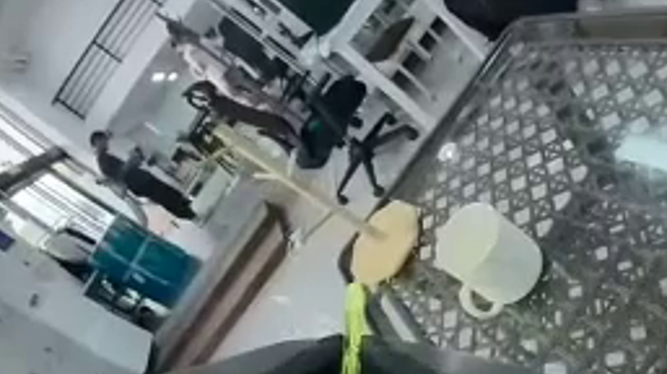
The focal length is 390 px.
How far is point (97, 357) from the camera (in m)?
2.429
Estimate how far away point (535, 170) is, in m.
0.488
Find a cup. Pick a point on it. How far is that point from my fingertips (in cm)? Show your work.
Where the fingertips would meet: pixel (335, 335), depth ≈ 10.7 cm
Cup: pixel (481, 248), depth ≈ 36.0 cm
Forward = object depth - fingertip depth = 36.0 - 10.7 = 25.3 cm
Right of the fingertips ≈ 12.4 cm
Down from the fingertips ≈ 4.0 cm
Distance = √(forward² + right² + down²) = √(25.3² + 12.4² + 4.0²) = 28.5 cm
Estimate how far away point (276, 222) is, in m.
2.747
